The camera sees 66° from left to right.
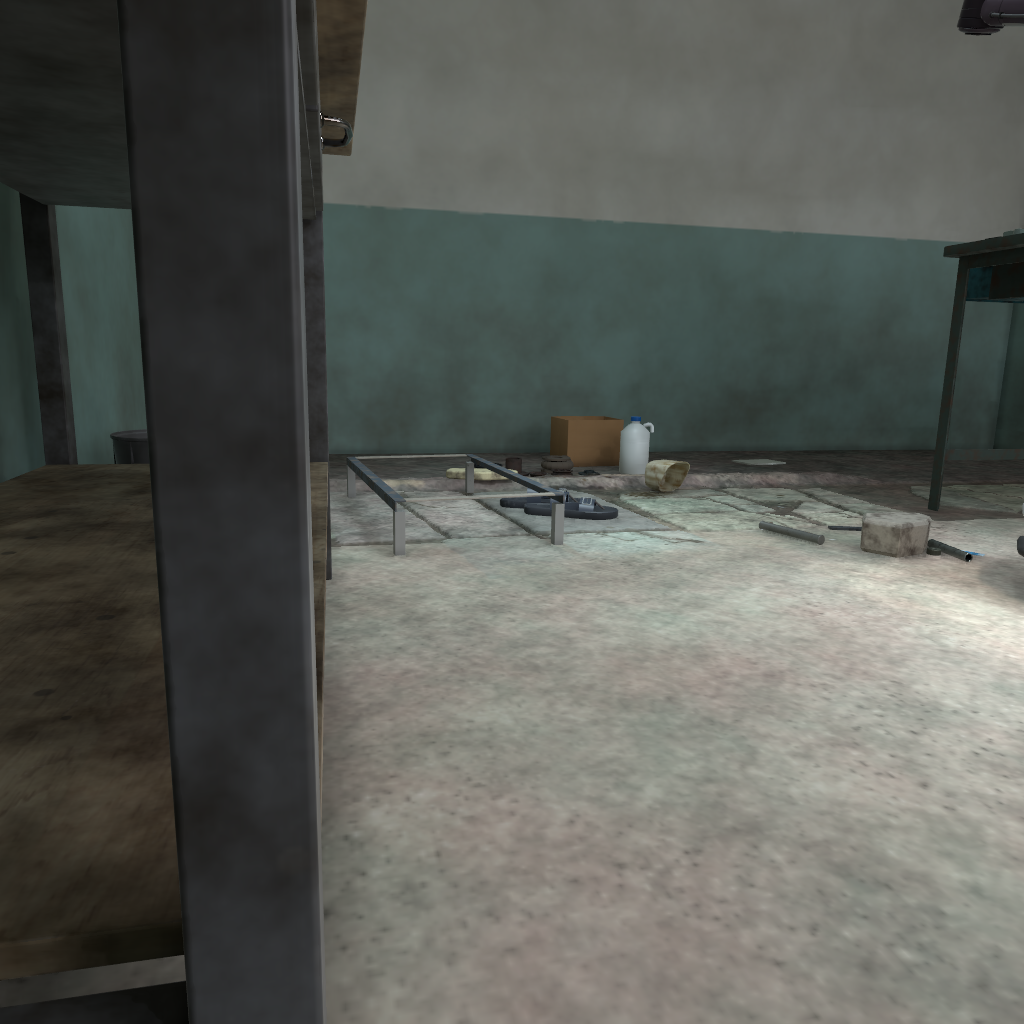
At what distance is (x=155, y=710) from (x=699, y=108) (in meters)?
3.94

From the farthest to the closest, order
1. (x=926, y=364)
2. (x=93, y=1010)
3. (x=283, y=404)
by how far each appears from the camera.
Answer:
(x=926, y=364) → (x=93, y=1010) → (x=283, y=404)

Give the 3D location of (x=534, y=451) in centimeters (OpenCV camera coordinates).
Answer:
(11.0, -29.6, 382.9)

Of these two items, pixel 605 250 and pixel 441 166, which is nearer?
pixel 441 166

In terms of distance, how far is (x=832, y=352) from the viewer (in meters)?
4.08

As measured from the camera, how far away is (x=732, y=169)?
12.380 ft

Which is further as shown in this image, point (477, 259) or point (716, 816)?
point (477, 259)

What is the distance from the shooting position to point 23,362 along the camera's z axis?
4.894ft

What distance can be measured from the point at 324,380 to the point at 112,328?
939 millimetres

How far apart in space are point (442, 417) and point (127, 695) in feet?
10.67

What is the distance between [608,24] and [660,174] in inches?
26.66

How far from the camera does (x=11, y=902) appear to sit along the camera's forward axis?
30.9cm

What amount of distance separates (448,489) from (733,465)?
144.4 centimetres

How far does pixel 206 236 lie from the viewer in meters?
0.22

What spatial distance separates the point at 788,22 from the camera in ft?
12.12

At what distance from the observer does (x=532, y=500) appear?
240.5cm

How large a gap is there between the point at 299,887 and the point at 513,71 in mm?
3820

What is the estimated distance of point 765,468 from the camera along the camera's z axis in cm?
343.0

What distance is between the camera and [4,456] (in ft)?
4.58

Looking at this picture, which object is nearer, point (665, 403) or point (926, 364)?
point (665, 403)

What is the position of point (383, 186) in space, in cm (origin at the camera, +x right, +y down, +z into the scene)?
(-56.4, -142.9, 344.2)

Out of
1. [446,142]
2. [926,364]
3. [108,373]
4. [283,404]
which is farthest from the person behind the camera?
[926,364]

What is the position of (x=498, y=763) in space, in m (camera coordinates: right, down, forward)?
(-0.016, 0.290, 0.904)
